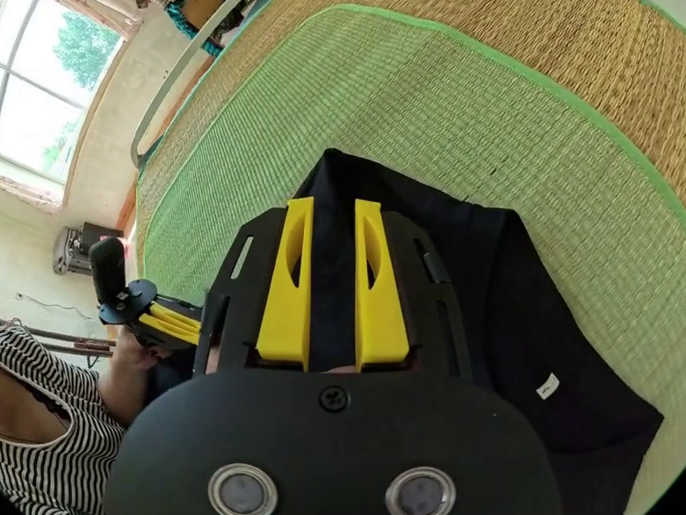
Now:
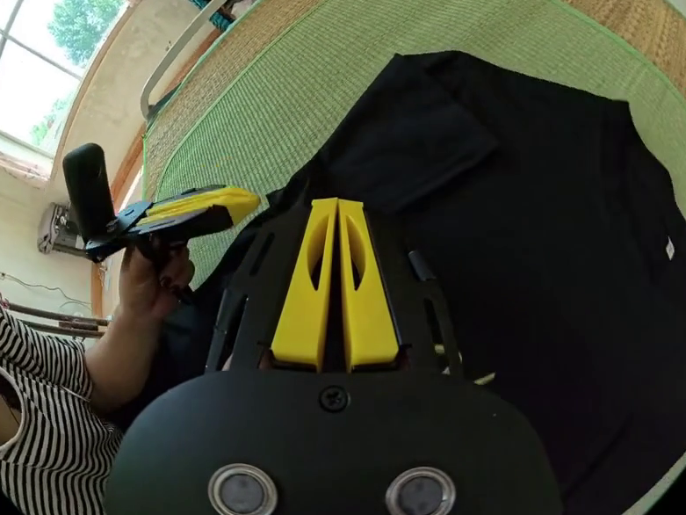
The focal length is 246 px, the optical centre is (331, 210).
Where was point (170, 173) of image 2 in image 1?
[154, 228]
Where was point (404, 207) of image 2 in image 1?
hidden
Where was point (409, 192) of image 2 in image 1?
hidden
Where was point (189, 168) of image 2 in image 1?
[165, 227]
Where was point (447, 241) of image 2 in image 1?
hidden
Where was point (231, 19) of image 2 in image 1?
[221, 48]
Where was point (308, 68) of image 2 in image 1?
[240, 146]
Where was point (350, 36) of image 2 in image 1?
[271, 112]
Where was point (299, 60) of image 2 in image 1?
[236, 134]
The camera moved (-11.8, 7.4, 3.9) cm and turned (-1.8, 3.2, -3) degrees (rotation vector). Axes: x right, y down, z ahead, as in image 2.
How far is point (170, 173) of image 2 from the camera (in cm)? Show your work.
Match in image 1: (154, 228)
Lens distortion: too large to triangulate
Estimated depth ~ 40.8 cm
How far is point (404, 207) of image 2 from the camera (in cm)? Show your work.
Match in image 1: hidden, so can't triangulate
Estimated depth ~ 17.6 cm
